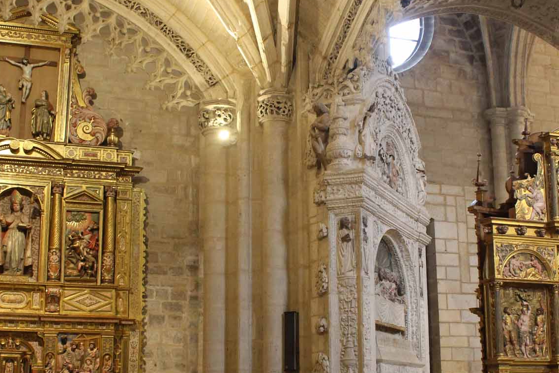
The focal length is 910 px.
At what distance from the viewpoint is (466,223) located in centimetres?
1517

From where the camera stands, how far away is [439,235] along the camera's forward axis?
48.6 feet

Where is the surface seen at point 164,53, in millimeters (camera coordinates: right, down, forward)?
(-1398, -1614, 11159)

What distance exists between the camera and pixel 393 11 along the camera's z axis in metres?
8.28

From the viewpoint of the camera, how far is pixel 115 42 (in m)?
11.5

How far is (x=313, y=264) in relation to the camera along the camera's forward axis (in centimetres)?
878

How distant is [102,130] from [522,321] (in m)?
6.21

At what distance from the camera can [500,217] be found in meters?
10.8

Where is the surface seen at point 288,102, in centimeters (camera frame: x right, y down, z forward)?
(9, -86, 942)

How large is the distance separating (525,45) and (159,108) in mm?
6643

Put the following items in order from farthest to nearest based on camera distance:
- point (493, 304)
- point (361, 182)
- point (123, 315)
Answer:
point (123, 315) → point (493, 304) → point (361, 182)

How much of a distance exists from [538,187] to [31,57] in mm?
7061

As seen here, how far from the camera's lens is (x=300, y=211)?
29.9ft

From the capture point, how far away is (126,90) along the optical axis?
43.0ft

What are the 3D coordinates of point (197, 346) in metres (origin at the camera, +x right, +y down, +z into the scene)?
(-1.14, 2.21, 12.44)

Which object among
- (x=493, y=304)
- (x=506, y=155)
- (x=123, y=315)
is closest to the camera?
(x=493, y=304)

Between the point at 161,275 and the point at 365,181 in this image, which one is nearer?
the point at 365,181

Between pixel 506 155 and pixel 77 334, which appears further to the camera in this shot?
pixel 506 155

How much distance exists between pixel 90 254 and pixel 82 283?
1.36ft

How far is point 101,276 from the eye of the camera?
12194mm

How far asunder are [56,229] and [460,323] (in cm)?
660

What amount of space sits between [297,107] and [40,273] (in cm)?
464

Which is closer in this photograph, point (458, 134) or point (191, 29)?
point (191, 29)
